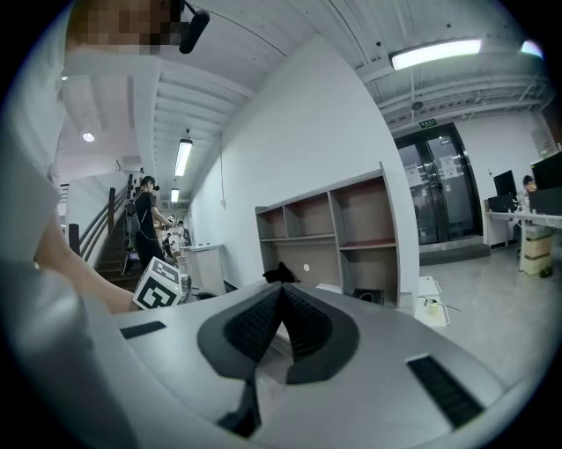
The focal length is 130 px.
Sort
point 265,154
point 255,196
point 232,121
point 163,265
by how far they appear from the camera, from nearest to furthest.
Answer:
point 163,265 < point 265,154 < point 255,196 < point 232,121

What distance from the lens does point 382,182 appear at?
52.5cm

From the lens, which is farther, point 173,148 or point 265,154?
point 173,148

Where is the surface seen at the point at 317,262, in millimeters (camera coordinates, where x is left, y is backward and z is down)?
(-240, -846, 255)

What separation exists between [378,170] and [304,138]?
0.541 m

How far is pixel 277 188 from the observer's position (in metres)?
1.044

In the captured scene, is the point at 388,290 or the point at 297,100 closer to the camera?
the point at 388,290

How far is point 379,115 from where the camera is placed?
1.544 ft

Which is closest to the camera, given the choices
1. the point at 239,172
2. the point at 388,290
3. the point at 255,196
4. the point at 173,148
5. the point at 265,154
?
the point at 388,290

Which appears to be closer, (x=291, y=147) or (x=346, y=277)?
(x=346, y=277)

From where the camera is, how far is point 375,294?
425 millimetres

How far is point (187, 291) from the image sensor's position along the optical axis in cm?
20.8

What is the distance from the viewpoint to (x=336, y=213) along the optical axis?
63.7 cm

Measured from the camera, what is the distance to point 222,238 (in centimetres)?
197.8

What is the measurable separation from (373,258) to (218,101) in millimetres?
2498

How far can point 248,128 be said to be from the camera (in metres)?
1.308

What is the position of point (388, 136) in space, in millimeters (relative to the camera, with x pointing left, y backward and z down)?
(-536, -468, -430)

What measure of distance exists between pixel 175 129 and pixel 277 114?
6.452 ft

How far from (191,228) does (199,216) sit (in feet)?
3.699

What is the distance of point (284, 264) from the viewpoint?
1.062 metres

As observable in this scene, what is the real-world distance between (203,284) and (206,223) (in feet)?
4.766

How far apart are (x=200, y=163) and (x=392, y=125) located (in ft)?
14.485

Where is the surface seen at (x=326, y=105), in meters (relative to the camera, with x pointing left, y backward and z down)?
(-0.297, -0.660, -0.783)
